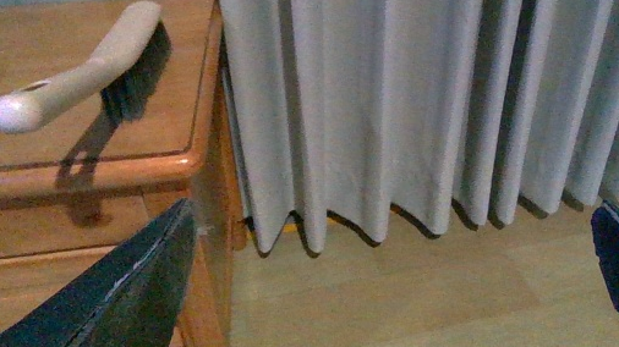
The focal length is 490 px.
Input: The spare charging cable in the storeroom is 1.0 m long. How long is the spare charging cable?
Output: 1.0 m
Input: Are my fingertips within 20 cm of the brush at <96, 73>? (yes/no)
Output: No
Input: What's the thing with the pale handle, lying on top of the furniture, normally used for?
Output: It looks like a brush, normally used for sweeping or scrubbing off dust and dirt.
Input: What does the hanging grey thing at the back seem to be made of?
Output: It seems to be made of fabric, hanging in loose folds.
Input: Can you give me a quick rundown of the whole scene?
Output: A brown wooden cabinet stands on the left with a pale-handled, dark-bristled brush on top. Behind it, a grey curtain hangs in folds down to just above a tan floor. Dark gripper fingers show at the lower left and right edges.
